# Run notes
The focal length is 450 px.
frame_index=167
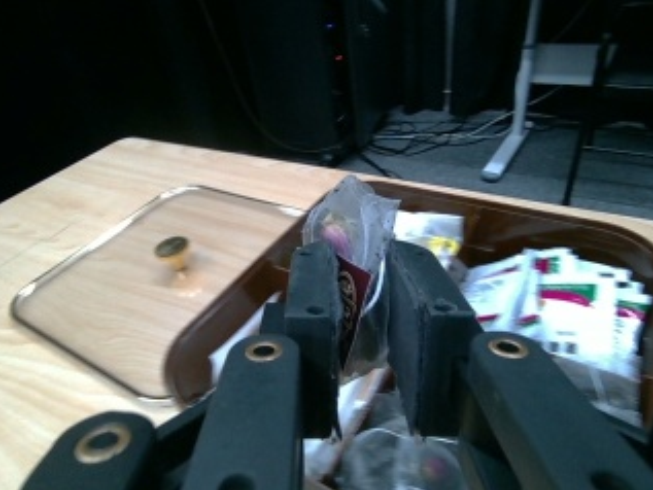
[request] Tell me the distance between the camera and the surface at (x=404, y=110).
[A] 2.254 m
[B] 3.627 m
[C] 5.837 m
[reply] [A] 2.254 m
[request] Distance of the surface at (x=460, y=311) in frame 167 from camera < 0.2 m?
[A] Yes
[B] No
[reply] [A] Yes
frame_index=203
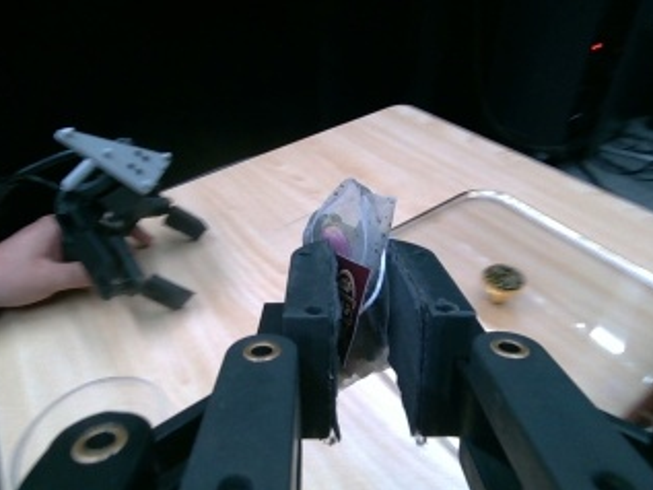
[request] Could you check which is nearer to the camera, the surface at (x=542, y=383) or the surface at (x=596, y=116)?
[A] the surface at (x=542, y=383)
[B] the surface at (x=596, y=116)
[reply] [A] the surface at (x=542, y=383)
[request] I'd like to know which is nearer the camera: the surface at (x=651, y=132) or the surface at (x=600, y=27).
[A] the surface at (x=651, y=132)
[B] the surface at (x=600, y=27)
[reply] [B] the surface at (x=600, y=27)
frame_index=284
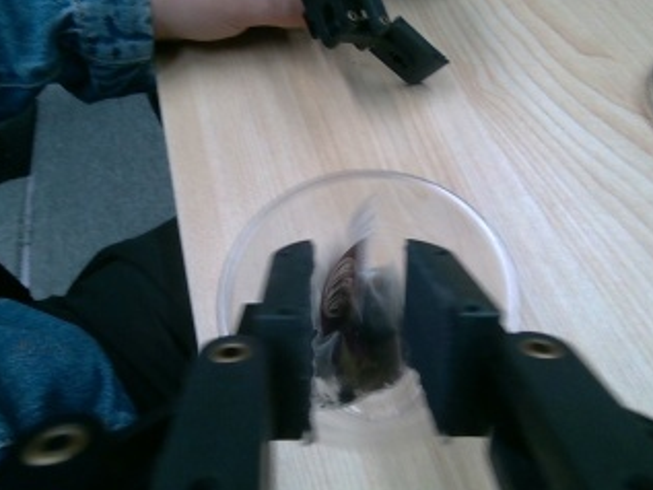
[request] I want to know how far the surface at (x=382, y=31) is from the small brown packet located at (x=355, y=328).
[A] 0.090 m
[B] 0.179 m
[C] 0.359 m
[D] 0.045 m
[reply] [B] 0.179 m
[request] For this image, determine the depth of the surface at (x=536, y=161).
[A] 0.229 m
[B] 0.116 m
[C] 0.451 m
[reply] [A] 0.229 m
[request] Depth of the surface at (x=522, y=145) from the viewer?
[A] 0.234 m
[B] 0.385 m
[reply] [A] 0.234 m
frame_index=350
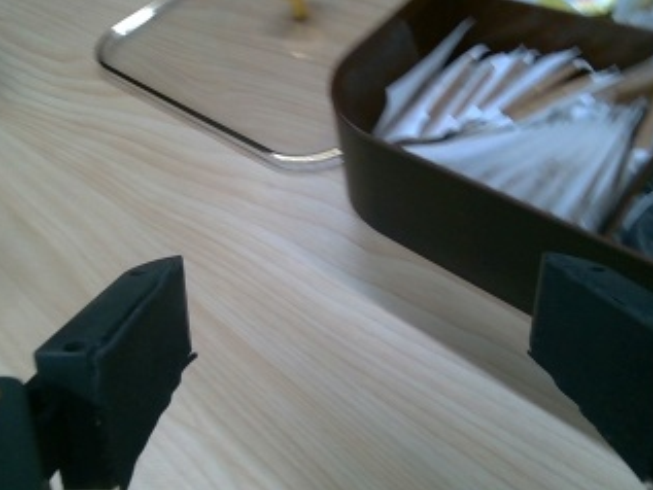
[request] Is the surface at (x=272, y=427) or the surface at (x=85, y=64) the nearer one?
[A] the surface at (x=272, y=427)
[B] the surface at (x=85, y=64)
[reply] [A] the surface at (x=272, y=427)
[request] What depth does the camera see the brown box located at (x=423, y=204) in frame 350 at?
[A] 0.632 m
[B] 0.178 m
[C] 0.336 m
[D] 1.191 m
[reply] [B] 0.178 m
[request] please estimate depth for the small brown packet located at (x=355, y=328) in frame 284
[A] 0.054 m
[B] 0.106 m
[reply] [B] 0.106 m
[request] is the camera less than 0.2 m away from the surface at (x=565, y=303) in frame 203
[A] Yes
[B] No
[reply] [B] No
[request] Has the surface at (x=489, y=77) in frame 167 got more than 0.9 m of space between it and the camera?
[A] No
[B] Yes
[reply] [B] Yes
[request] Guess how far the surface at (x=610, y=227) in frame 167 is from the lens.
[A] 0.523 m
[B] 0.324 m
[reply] [B] 0.324 m
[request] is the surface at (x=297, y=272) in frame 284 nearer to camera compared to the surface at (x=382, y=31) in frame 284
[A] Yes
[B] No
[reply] [A] Yes
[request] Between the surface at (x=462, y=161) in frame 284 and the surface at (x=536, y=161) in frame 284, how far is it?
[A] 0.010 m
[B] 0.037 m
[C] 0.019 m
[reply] [B] 0.037 m
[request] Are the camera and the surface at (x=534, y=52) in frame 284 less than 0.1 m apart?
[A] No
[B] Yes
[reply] [A] No
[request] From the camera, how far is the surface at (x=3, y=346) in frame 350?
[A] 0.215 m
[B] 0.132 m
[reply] [A] 0.215 m
